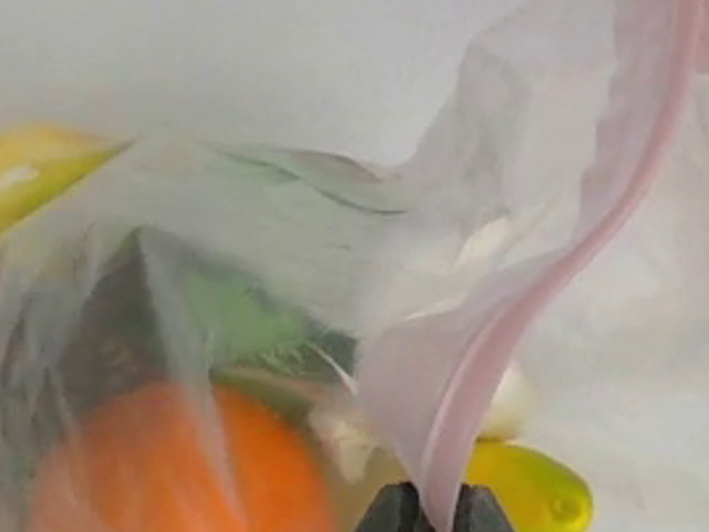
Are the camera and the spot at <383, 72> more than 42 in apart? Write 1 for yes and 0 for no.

0

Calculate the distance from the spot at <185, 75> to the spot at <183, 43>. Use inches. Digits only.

0.5

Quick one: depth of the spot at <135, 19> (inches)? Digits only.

17.3

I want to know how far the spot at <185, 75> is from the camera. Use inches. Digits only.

17.4

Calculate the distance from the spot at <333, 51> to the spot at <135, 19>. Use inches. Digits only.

2.9

